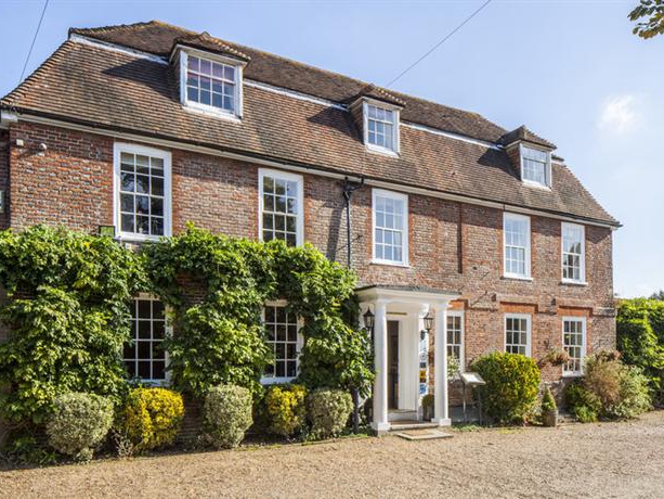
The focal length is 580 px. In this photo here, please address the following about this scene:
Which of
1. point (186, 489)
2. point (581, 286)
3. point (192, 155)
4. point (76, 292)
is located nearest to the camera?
point (186, 489)

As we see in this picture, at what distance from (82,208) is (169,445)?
4872mm

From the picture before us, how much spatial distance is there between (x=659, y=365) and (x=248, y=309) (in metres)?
14.9

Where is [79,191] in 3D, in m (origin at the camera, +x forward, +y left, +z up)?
(11.23, 4.86, 1.12)

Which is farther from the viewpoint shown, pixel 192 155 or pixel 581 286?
pixel 581 286

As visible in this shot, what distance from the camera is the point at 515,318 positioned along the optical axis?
17.4 metres

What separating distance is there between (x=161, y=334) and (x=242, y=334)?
1.63 metres

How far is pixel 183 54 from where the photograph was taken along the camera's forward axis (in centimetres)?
1303

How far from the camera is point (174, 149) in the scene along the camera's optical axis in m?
12.3

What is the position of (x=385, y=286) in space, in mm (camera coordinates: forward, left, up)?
(13246, -1221, -858)

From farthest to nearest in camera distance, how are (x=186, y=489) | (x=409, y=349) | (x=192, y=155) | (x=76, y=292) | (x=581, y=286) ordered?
(x=581, y=286)
(x=409, y=349)
(x=192, y=155)
(x=76, y=292)
(x=186, y=489)

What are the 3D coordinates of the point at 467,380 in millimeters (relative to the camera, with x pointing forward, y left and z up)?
(15071, -3548, -3418)

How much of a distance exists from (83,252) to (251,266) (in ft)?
10.9

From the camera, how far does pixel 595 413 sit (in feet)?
55.4

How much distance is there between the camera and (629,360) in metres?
19.5

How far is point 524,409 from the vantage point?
51.0ft

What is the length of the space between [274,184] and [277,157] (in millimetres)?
656

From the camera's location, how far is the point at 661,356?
63.9ft

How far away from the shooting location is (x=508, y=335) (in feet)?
56.9

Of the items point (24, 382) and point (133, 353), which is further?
point (133, 353)

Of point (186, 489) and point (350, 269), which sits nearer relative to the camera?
point (186, 489)

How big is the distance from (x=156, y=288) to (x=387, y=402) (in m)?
6.39

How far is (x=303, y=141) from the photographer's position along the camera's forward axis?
1432 cm
